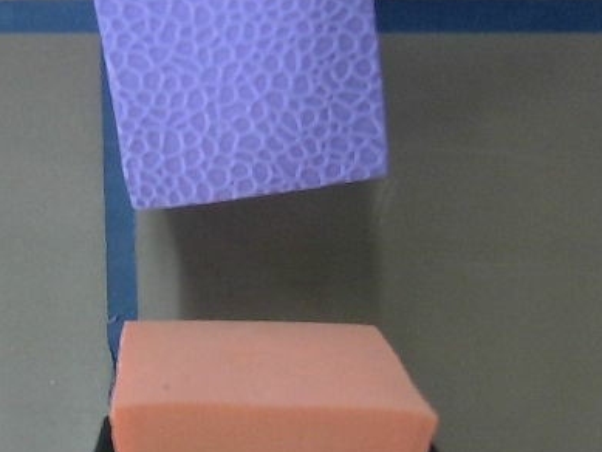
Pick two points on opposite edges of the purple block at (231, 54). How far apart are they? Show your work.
Actual size ~ 5.7 cm
Edges: (107, 73), (377, 34)
Size in the image = sqrt((377 - 107)**2 + (73 - 34)**2) = 273 px
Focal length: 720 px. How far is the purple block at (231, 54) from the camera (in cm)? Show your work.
Distance from the camera = focal length * actual size / size in the image = 720 * 5.7 / 273 = 15.0 cm
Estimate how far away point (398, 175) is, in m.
0.22
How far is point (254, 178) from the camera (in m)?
0.16
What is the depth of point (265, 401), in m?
0.13
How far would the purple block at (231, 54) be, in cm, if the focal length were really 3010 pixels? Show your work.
Distance from the camera = focal length * actual size / size in the image = 3010 * 5.7 / 273 = 62.8 cm
